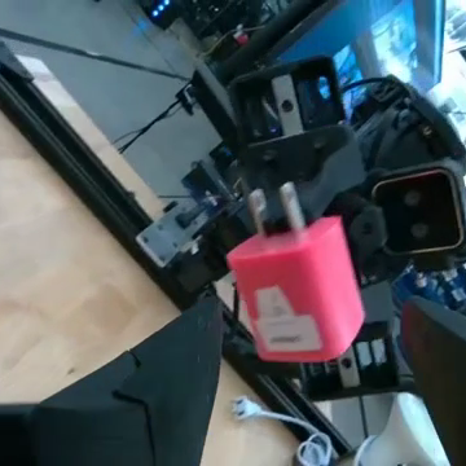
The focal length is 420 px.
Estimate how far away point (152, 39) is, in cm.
527.7
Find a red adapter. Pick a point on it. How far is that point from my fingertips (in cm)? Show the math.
Where the fingertips would meet: at (310, 311), depth ≈ 11.0 cm
Red adapter: at (291, 267), depth ≈ 12.8 cm
Forward = object depth - fingertip depth = 12.8 - 11.0 = 1.8 cm
Right of the fingertips ≈ -0.4 cm
Down from the fingertips ≈ -1.0 cm
Straight-line distance = sqrt(forward^2 + right^2 + down^2) = sqrt(1.8^2 + (-0.4)^2 + (-1.0)^2) = 2.1 cm
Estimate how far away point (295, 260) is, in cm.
12.7
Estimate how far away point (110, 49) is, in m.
3.857
